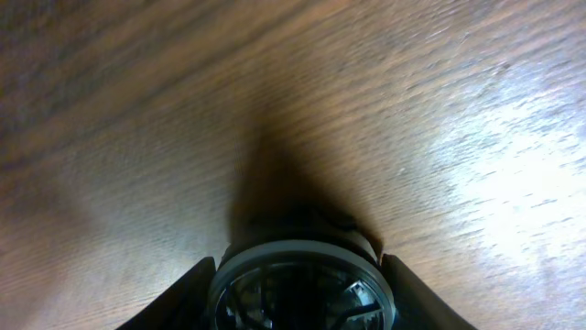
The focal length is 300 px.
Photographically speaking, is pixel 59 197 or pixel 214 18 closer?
pixel 214 18

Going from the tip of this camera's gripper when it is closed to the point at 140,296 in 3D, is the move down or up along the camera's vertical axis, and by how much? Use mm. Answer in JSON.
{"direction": "down", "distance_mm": 19}

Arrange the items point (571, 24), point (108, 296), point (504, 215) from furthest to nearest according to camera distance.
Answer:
point (108, 296) > point (504, 215) > point (571, 24)

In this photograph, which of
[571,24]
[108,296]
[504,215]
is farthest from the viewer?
[108,296]

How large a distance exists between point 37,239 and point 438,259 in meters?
0.147

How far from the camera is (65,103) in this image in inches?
3.44

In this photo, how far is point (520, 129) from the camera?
80 millimetres

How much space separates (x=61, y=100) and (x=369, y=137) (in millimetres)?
91

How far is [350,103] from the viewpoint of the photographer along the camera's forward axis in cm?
8.1

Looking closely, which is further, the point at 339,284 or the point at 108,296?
the point at 108,296

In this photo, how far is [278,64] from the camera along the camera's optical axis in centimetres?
7.8

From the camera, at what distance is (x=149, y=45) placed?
0.079 m

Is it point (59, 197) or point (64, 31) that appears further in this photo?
point (59, 197)

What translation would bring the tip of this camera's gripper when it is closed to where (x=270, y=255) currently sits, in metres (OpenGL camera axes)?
(-0.005, 0.012, 0.020)

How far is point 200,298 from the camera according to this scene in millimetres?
81

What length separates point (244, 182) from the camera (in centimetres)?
9.4

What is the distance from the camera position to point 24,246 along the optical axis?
11.4 cm

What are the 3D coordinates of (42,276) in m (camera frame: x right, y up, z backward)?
(-0.101, -0.046, -0.120)

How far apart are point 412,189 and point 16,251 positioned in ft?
0.489

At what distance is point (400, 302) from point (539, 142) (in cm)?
5.8

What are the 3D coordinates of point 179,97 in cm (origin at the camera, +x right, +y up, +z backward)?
(-3.2, 1.9, -8.4)

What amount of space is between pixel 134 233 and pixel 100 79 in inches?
2.13

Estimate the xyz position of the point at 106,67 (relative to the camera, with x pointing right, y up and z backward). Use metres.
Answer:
(-0.051, 0.027, -0.082)

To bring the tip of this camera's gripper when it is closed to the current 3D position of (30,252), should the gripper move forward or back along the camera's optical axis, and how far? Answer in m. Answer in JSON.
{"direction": "forward", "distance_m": 0.020}

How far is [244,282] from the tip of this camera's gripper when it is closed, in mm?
21

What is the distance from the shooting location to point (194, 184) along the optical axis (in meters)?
0.096

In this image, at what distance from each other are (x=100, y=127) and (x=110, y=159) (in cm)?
1.0
